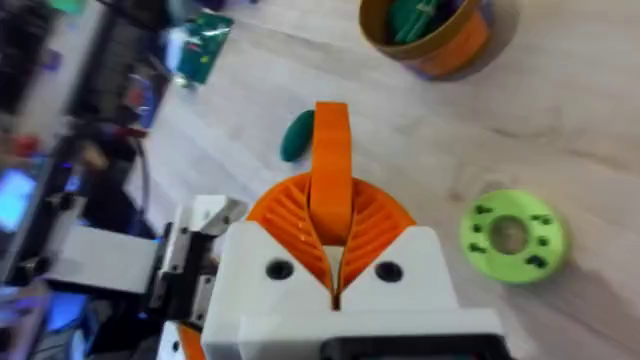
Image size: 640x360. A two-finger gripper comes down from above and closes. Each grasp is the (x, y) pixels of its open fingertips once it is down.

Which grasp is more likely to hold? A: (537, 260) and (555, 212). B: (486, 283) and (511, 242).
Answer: B

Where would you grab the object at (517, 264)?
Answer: [[513, 236], [542, 189]]

